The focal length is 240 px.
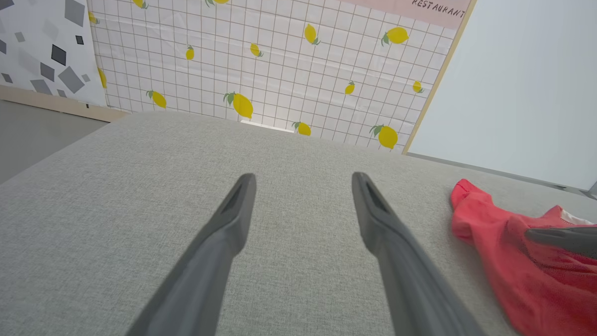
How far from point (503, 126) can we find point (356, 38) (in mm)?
785

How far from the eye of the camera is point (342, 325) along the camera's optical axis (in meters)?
0.18

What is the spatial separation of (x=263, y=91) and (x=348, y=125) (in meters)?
0.35

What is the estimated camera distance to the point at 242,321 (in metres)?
0.17

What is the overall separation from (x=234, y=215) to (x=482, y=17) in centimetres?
113.9

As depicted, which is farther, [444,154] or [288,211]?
[444,154]

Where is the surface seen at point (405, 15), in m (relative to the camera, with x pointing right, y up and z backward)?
(0.335, 0.481, -0.746)

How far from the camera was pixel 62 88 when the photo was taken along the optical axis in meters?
0.93

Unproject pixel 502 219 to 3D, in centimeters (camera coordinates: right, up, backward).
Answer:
(22.1, -5.6, -26.2)

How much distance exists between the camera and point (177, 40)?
2.671ft

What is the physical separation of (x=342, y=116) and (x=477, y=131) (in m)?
0.63

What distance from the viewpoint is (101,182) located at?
0.26m

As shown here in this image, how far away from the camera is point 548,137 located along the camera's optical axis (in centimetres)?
105.5

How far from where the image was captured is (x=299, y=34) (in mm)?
789

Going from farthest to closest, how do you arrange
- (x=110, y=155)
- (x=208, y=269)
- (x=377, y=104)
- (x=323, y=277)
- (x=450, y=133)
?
(x=450, y=133) → (x=377, y=104) → (x=110, y=155) → (x=323, y=277) → (x=208, y=269)

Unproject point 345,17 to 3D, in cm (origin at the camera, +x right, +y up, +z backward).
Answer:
(14.7, 48.0, -75.7)

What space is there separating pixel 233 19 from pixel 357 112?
21.11 inches

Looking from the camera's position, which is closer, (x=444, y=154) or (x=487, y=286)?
(x=487, y=286)

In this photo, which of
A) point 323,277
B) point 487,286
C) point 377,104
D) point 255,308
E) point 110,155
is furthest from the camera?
point 377,104

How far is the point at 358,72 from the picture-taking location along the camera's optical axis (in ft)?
2.76

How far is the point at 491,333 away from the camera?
0.20 meters

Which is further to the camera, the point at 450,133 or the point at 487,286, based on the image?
the point at 450,133

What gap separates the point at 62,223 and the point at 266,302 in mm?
200
